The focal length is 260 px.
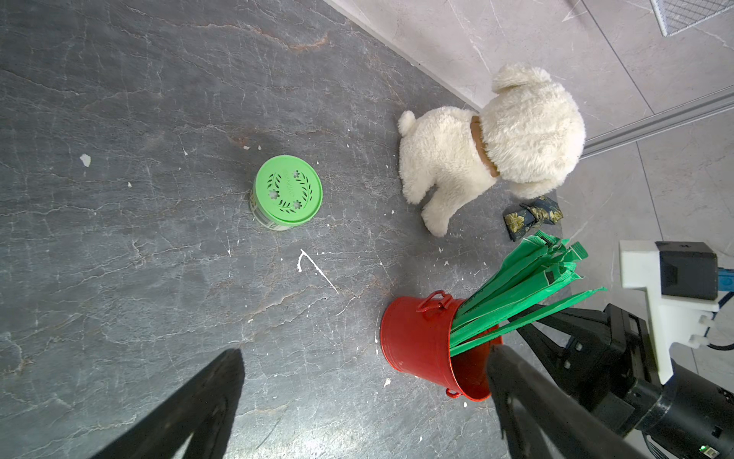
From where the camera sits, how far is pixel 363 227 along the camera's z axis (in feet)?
1.165

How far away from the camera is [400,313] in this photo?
1.055ft

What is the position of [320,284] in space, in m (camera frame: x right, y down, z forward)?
(-0.054, 0.072, 0.306)

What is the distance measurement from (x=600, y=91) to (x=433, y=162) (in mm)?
532

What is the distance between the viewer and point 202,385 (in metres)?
0.074

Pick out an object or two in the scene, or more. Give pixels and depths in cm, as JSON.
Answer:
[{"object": "green-lidded jar", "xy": [288, 190], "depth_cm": 25.4}, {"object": "small red can", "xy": [413, 337], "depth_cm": 28.6}]

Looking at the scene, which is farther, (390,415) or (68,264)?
(390,415)

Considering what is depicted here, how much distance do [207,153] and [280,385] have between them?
23.6cm

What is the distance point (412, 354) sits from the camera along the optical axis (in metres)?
0.285

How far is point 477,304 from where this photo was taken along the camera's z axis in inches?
9.58

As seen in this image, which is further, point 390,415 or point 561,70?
point 561,70

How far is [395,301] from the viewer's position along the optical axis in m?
0.353

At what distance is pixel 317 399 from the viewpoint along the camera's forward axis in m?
0.279

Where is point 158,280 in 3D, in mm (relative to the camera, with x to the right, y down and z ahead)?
(-183, 51, 226)

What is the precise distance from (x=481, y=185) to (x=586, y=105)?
51.3 centimetres

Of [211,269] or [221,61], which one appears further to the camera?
[221,61]

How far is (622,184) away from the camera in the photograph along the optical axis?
699mm

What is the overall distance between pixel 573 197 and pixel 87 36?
1047 millimetres
